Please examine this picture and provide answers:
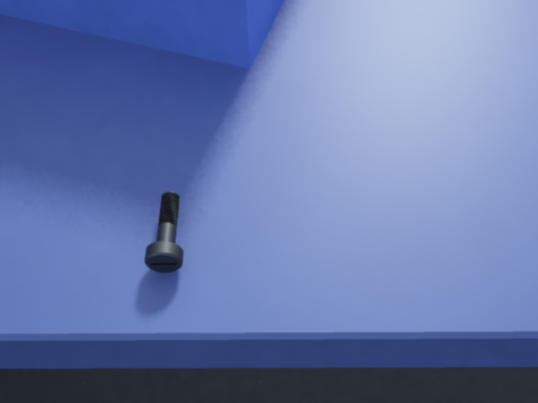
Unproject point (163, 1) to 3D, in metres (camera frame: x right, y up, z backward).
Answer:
(-0.050, 0.096, -0.351)

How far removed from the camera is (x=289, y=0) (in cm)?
39.8

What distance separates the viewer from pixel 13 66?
1.222 ft

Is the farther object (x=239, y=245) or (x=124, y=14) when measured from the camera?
(x=124, y=14)

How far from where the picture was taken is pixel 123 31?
0.38 metres

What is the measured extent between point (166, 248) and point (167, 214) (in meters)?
0.02

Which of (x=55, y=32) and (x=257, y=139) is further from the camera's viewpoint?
(x=55, y=32)

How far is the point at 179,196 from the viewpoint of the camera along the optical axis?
31.1cm

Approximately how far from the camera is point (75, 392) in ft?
3.73

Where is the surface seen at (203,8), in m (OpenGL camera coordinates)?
(-0.031, 0.091, -0.346)

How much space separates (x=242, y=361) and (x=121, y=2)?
185mm

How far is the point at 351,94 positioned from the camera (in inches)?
13.97

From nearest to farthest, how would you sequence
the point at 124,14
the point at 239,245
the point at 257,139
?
the point at 239,245 → the point at 257,139 → the point at 124,14

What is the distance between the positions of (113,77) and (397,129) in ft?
0.47

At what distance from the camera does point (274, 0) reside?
1.243 ft

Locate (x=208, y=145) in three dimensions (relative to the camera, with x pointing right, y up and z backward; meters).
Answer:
(-0.028, 0.026, -0.338)

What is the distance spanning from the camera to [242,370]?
115.3 cm

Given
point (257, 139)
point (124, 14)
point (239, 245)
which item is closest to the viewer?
point (239, 245)

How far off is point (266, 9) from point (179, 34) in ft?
0.15

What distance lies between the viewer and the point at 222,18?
13.67 inches

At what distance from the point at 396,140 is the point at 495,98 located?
5.6cm

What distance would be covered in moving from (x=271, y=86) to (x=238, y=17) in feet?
0.12

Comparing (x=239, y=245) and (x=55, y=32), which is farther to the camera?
(x=55, y=32)
